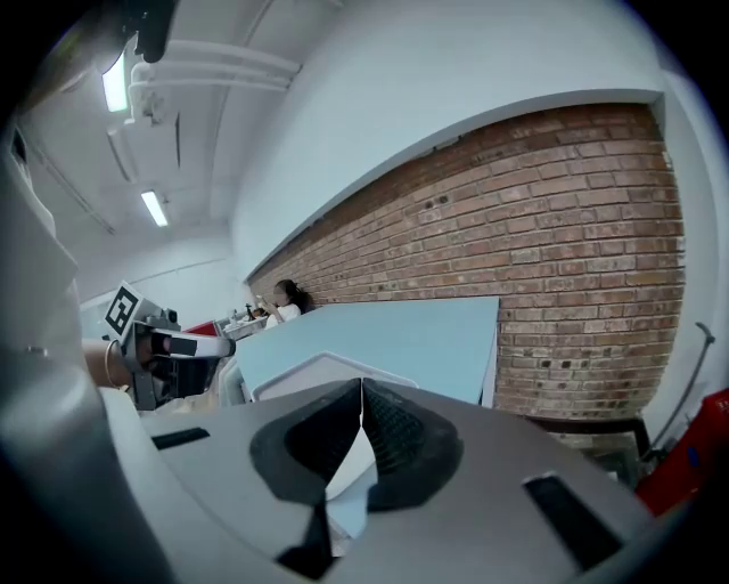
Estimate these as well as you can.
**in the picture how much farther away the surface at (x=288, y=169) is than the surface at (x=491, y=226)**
about 60.1 cm

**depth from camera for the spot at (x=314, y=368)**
about 42.3 cm

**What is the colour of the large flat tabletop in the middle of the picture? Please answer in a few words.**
Light blue

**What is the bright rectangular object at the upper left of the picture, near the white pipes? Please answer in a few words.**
A ceiling light

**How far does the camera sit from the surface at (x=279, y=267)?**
about 209.1 cm

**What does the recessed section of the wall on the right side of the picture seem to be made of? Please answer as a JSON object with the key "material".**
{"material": "brick"}

